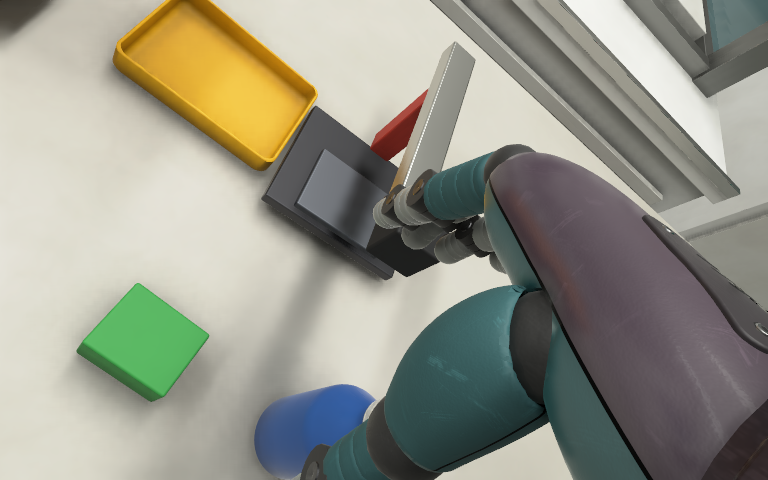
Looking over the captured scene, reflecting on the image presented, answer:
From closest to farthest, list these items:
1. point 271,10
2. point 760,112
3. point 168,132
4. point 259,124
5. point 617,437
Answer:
1. point 617,437
2. point 168,132
3. point 259,124
4. point 271,10
5. point 760,112

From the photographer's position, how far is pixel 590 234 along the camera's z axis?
98 millimetres

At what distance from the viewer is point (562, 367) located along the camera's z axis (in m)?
0.085

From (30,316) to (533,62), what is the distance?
793 mm

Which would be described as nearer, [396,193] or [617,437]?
[617,437]

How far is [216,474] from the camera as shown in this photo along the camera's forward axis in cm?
35.9

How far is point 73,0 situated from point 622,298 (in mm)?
486

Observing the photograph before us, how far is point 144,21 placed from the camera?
1.377ft

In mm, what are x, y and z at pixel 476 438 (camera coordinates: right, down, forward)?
(19, 40, 103)

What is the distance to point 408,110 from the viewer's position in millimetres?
444

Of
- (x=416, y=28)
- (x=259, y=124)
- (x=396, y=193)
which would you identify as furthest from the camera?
(x=416, y=28)

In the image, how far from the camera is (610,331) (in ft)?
0.267

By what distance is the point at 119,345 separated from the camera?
320 mm

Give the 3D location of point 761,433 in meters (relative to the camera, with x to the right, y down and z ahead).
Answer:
(0.045, 0.023, 0.061)

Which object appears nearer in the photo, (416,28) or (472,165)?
(472,165)

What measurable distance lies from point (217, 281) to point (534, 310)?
35.0 centimetres

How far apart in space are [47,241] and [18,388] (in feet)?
0.316

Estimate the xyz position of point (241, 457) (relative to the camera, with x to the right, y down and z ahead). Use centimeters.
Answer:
(-10.4, 15.8, 37.2)

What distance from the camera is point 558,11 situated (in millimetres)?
760

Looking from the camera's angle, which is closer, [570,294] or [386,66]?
[570,294]

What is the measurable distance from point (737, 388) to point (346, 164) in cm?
43.2

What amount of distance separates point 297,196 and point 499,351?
0.371m

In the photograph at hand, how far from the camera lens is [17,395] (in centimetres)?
31.1
